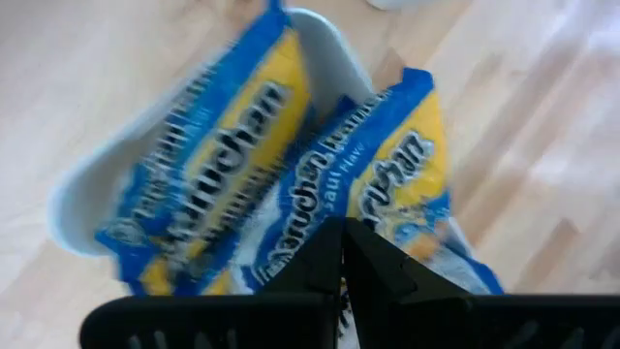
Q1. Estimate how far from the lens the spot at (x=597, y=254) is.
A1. 40.0 cm

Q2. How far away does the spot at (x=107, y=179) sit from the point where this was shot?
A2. 19.3 cm

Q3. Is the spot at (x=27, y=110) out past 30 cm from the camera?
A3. no

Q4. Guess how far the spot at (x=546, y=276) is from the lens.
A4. 37.4 cm

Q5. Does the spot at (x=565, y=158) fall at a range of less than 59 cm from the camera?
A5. yes

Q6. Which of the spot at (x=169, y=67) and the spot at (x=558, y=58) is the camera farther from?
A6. the spot at (x=558, y=58)

